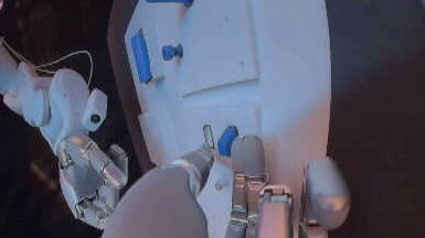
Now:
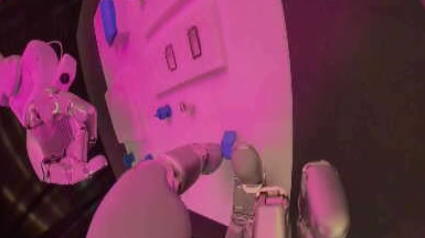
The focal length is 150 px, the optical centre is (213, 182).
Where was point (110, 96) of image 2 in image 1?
[144, 121]
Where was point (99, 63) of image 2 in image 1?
[132, 84]
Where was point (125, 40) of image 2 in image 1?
[160, 81]
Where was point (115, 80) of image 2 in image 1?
[149, 111]
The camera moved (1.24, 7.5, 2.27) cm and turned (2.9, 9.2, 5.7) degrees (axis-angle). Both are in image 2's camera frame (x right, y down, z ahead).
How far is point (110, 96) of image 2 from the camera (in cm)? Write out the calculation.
Same point in image 1: (144, 121)
Lens distortion: too large to triangulate
Depth ≈ 26.5 cm
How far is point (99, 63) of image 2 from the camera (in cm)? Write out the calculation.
Same point in image 1: (132, 84)
Lens distortion: too large to triangulate
Depth ≈ 25.2 cm
